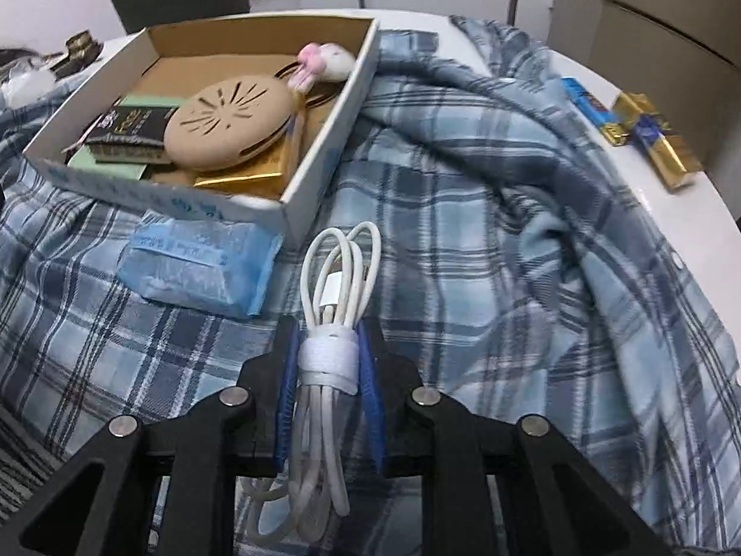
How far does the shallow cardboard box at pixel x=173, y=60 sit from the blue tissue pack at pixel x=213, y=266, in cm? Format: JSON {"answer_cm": 27.3}
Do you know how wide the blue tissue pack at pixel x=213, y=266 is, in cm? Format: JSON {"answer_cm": 4.2}
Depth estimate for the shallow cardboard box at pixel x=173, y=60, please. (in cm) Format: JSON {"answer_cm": 31.9}
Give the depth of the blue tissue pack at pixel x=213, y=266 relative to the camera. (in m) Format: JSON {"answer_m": 0.153}
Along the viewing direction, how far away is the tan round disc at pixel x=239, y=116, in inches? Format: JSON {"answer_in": 7.6}
